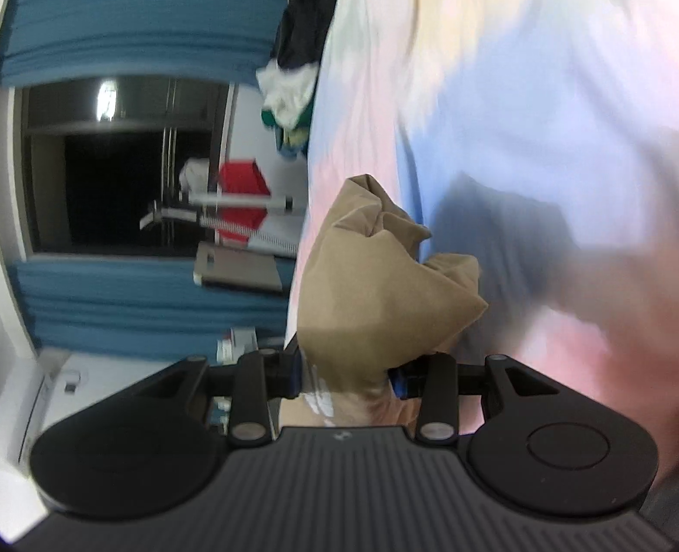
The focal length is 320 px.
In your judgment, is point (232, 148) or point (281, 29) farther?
point (232, 148)

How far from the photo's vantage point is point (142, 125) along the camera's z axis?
4.760 ft

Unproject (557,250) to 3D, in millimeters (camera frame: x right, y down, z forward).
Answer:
(128, -14, 157)

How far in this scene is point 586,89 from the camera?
12.2 centimetres

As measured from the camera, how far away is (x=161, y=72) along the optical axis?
3.602ft

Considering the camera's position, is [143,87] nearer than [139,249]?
Yes

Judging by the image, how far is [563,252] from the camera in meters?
0.154

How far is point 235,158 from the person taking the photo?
5.252ft

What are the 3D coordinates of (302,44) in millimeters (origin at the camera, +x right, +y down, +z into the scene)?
(-126, -770, 868)

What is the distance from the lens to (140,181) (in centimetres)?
172.8

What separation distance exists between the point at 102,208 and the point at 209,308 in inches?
41.14

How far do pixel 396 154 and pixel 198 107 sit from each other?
1686 millimetres

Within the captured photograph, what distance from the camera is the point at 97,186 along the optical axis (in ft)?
5.288

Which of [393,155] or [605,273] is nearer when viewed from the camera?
[605,273]

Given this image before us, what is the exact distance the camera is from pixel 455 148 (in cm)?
24.6

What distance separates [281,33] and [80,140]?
1487 mm

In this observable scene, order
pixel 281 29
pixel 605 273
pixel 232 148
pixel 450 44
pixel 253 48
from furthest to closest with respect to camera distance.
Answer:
pixel 232 148, pixel 253 48, pixel 281 29, pixel 450 44, pixel 605 273

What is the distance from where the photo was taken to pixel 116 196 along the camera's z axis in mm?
1711

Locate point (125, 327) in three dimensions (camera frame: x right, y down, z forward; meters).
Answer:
(-1.549, 0.387, 1.943)

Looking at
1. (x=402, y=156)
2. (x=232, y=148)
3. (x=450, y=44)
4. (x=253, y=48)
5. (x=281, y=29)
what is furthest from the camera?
(x=232, y=148)

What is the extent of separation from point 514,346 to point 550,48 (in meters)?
0.207

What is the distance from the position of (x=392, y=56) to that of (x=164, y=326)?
89.03 inches

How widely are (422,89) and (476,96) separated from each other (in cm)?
8.1
